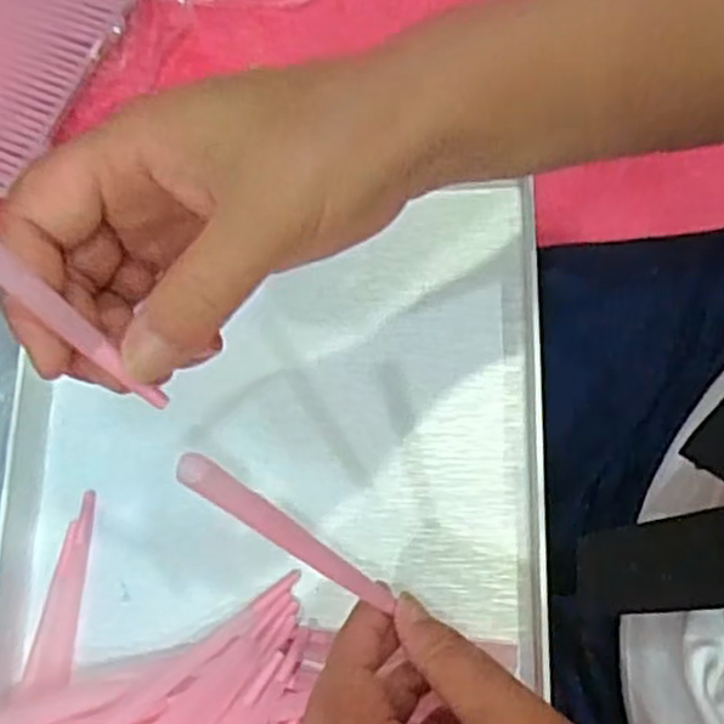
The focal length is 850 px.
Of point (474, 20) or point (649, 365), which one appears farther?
point (649, 365)

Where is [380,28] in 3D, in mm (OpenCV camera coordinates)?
(15, -260, 690)

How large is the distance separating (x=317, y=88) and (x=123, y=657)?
0.277m

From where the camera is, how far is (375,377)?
16.60 inches

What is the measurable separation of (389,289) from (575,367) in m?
0.104

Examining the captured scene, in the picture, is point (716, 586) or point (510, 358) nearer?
point (716, 586)

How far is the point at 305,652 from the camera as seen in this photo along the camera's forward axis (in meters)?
0.378

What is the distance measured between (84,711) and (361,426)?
0.582 feet

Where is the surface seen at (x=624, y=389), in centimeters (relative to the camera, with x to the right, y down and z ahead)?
(12.0, 1.3, 38.5)

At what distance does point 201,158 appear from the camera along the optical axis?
24.5 cm

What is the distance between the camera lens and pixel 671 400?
0.383 meters

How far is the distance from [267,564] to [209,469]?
0.557 ft

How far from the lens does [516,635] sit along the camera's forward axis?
371 mm

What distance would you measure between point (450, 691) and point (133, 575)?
0.625ft

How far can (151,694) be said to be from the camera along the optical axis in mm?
371

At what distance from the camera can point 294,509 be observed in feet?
1.323

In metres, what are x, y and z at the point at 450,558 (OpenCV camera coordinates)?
(0.041, 0.091, 0.387)

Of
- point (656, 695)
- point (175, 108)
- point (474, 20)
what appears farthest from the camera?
point (656, 695)

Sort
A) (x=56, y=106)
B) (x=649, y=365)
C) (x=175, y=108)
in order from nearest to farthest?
(x=175, y=108) < (x=649, y=365) < (x=56, y=106)

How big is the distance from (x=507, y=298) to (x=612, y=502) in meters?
0.112

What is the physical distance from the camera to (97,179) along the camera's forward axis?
24.6cm

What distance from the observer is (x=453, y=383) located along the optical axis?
1.361ft

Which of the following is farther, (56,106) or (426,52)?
(56,106)
